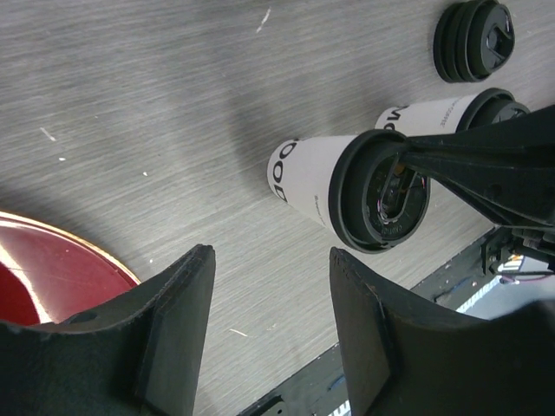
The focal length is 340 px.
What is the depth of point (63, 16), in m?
0.21
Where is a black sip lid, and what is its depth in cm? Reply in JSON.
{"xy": [474, 30], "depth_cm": 36.2}
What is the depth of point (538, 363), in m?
0.04
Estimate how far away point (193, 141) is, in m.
0.28
